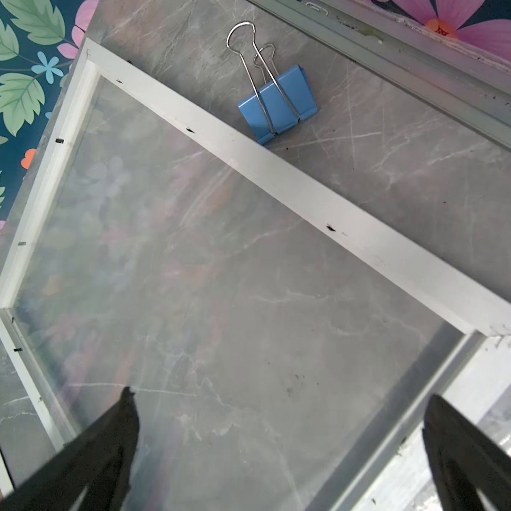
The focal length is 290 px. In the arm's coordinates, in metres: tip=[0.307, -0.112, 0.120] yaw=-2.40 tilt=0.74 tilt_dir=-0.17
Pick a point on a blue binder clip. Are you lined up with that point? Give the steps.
Blue binder clip: at (278, 105)
Where the gripper would land, going straight down: (355, 345)
Offset right in the image ≈ -0.045 m
Offset up in the image ≈ 0.157 m
Image right, in the arm's axes = (cos(yaw), sin(yaw)) = (cos(-2.40), sin(-2.40)) = (-0.737, -0.675)
Image up, in the arm's axes = (-sin(yaw), cos(yaw)) = (0.675, -0.737)
Move = offset right · image right + offset up · image up = -0.045 · (-0.737, -0.675) + 0.157 · (0.675, -0.737) = (0.139, -0.085) m
Goal = tip + move = (0.307, -0.112) + (0.139, -0.085) = (0.446, -0.197) m
Length of the move = √(0.139² + (-0.085)²) = 0.163 m
Lined up (within 0.02 m)? 0.163 ≥ 0.02, so no
